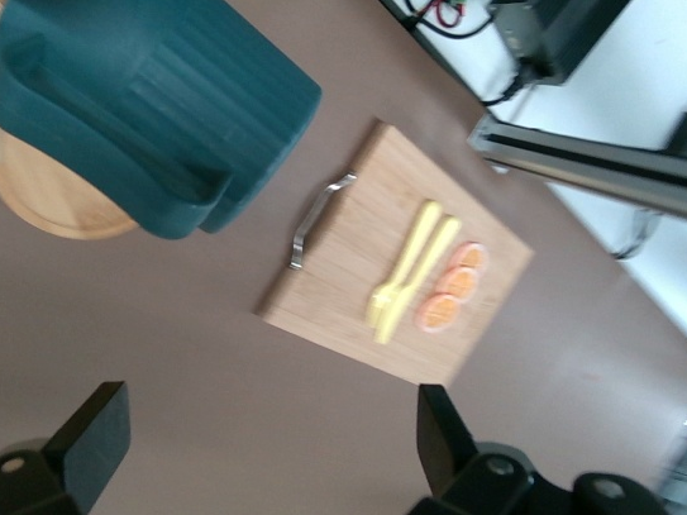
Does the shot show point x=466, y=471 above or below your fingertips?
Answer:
below
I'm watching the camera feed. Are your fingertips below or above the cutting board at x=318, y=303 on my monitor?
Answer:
below
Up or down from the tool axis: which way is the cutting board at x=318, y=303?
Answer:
down
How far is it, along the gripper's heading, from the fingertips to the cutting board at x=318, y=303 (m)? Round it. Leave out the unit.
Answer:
0.36
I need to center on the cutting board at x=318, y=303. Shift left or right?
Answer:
right
